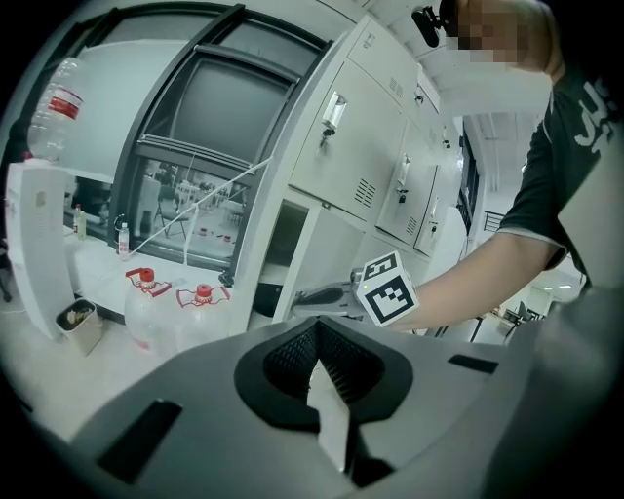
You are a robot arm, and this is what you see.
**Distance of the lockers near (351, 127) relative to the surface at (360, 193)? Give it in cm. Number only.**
18.1

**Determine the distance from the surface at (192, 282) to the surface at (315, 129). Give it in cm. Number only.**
96.0

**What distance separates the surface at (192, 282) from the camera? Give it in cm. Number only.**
71.5

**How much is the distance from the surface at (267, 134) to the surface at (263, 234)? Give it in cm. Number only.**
89.3

